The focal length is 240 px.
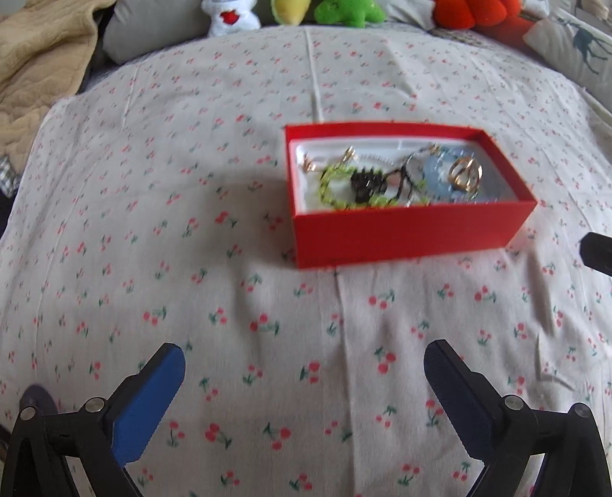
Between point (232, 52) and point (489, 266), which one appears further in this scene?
point (232, 52)

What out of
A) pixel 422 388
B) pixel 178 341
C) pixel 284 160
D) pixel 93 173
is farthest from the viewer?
pixel 93 173

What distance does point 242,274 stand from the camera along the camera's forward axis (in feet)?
0.63

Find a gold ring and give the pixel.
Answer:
[464, 176]

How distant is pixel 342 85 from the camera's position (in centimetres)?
32.7

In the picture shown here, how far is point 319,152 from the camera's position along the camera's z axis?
205mm

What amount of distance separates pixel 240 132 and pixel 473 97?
0.35 meters

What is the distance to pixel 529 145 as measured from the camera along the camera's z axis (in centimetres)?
26.1

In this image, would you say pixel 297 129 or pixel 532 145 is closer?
pixel 297 129

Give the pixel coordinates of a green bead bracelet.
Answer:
(333, 190)

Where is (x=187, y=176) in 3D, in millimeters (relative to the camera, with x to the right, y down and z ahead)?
(-115, -78, 248)

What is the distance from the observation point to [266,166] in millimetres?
248

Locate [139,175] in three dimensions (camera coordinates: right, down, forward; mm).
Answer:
(-183, -89, 259)

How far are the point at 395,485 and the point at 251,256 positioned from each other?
0.18 m

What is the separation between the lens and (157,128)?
305mm

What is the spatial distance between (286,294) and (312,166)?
3.67 inches

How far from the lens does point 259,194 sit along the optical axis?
0.755 ft

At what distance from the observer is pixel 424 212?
15.4 centimetres

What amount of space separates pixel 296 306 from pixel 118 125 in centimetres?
42.4
